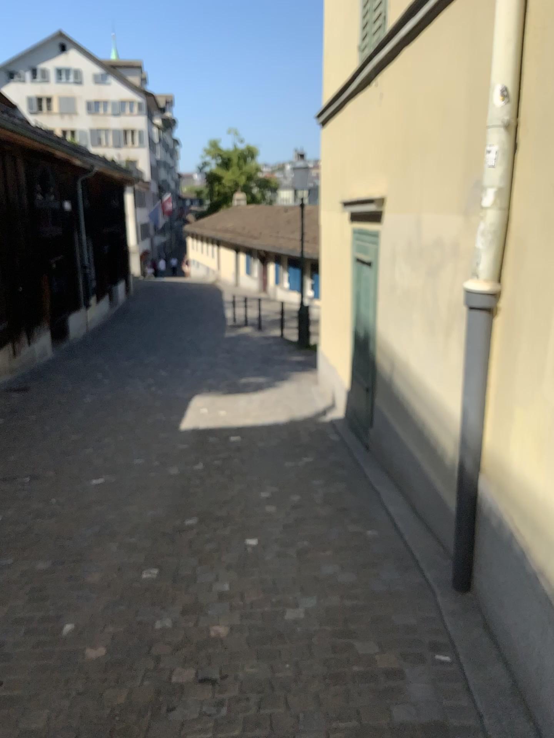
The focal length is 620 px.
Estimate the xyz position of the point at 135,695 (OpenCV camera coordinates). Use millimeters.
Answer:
(-516, 1189, 2252)

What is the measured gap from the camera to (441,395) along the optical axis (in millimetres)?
3291

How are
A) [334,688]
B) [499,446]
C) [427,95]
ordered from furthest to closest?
[427,95] → [499,446] → [334,688]

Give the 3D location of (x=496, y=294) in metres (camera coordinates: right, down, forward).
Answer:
(0.89, -0.30, 2.55)

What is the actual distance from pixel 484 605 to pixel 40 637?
1.89 m

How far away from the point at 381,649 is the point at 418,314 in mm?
1977

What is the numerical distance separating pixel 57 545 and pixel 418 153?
3.22m

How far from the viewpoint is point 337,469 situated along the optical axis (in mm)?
4988

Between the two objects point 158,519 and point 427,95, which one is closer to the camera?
point 427,95

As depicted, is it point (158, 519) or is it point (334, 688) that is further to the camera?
point (158, 519)

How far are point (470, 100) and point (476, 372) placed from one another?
126 centimetres

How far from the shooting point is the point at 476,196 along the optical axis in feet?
9.14

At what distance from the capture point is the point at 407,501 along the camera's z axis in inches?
154

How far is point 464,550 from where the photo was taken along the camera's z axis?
2781 mm

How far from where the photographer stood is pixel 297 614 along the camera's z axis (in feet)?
9.09

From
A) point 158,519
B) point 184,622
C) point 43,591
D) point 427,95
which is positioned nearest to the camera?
point 184,622

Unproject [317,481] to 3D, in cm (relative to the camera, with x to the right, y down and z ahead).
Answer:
(30, 87, 470)

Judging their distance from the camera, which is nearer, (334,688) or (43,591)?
(334,688)

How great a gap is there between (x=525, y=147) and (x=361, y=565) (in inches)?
83.8

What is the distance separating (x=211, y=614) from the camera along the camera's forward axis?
280 centimetres

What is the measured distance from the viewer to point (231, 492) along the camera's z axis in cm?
452

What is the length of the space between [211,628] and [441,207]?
2.35 metres

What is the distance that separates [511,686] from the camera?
2.13 metres
